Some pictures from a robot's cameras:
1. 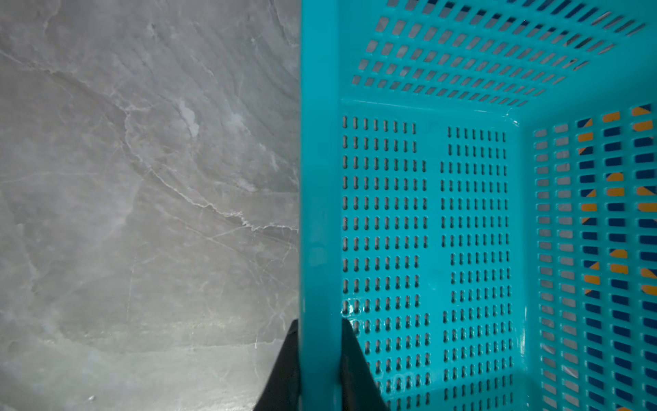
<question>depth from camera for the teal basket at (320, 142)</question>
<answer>About 0.072 metres.</answer>
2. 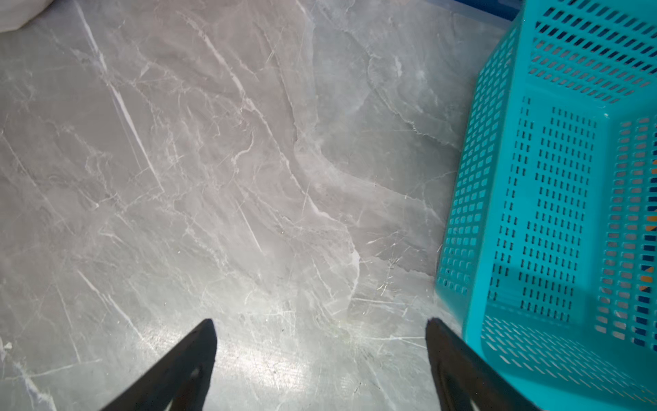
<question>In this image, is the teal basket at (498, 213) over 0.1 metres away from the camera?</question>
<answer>Yes.</answer>
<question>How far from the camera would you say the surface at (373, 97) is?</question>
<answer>About 0.292 metres.</answer>
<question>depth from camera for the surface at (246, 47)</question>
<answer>About 0.283 metres.</answer>
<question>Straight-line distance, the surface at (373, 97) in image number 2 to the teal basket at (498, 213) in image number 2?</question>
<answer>About 0.187 metres.</answer>
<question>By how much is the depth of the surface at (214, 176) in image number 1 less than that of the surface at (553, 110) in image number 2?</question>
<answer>0.147 metres.</answer>
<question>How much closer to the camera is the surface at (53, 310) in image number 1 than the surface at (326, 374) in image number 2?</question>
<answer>0.118 metres.</answer>
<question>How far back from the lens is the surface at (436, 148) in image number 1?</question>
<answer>About 0.204 metres.</answer>
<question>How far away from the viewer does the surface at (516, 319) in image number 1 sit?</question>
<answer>About 0.218 metres.</answer>
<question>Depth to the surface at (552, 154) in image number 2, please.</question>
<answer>About 0.304 metres.</answer>
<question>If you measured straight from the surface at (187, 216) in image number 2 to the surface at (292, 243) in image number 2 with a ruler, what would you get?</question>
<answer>About 0.122 metres.</answer>
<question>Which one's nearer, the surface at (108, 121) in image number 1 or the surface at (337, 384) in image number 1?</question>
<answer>The surface at (337, 384) in image number 1.</answer>
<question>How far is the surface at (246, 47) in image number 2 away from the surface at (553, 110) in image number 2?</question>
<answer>About 0.410 metres.</answer>
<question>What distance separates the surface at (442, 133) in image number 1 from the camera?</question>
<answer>About 0.206 metres.</answer>
